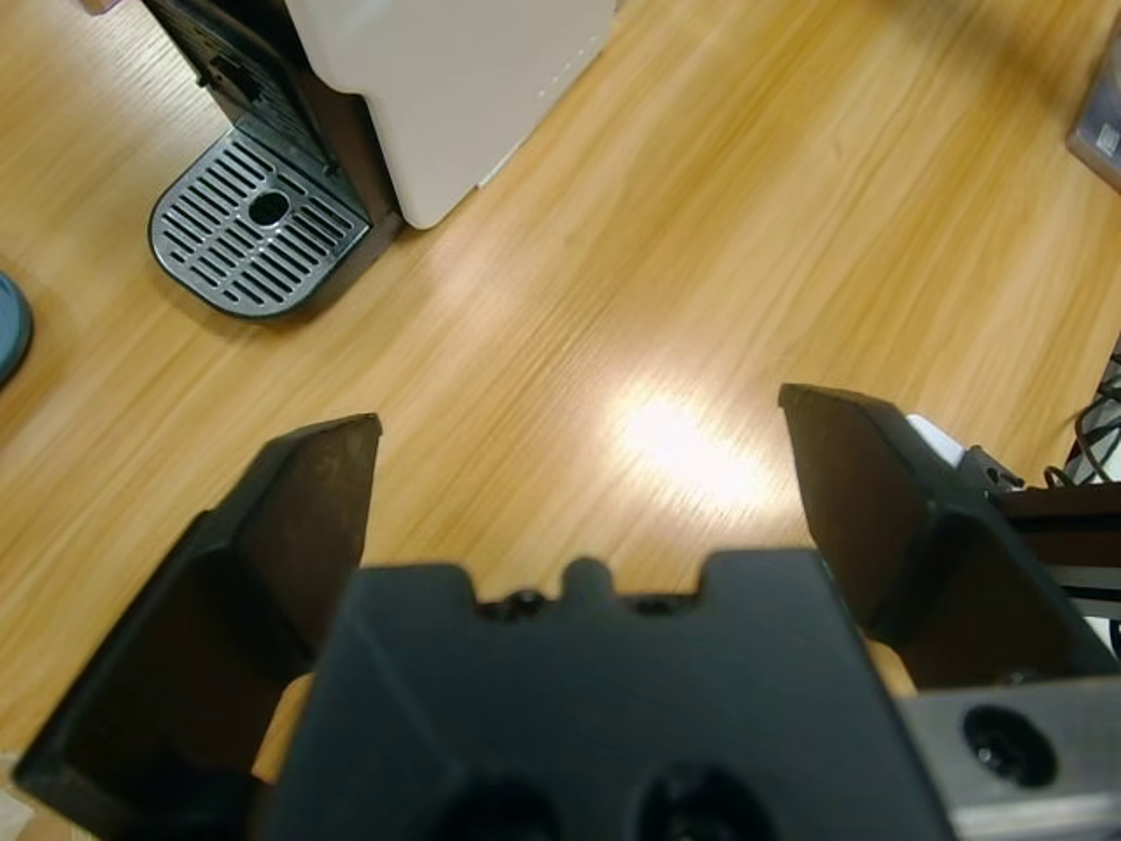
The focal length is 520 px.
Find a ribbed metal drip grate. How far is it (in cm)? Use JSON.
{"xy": [251, 235], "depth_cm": 24.1}
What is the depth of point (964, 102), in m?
0.35
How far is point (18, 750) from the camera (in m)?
0.21
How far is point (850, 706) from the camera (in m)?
0.04
